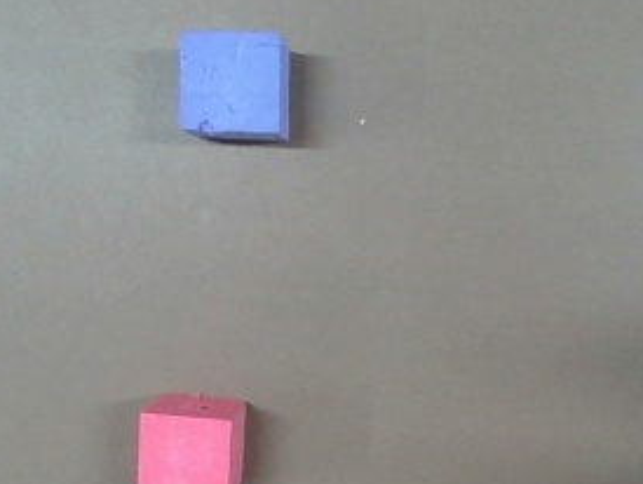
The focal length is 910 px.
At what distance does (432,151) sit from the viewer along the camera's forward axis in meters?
0.616

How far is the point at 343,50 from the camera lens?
61.8 cm

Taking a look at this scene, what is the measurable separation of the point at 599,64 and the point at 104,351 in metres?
0.386

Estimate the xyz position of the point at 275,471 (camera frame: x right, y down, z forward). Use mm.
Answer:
(-32, 162, 631)

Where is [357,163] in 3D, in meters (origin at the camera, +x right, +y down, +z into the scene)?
(0.025, -0.051, 0.620)

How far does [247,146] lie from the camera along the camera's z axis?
0.625 metres

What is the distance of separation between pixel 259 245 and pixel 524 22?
0.227 m

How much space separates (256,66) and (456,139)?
142 mm

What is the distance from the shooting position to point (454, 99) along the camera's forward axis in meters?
0.614

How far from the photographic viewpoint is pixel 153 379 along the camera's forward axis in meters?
0.634

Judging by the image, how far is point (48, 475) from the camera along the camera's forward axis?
2.106 feet

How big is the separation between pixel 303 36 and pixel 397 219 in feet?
0.441

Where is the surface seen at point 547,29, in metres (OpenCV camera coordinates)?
(0.148, -0.137, 0.609)

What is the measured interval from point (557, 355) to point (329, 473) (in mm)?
178

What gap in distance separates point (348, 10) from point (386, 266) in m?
0.169

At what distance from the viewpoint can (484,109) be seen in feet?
2.013

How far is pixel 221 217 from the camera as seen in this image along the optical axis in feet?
2.058

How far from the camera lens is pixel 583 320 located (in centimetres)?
61.3
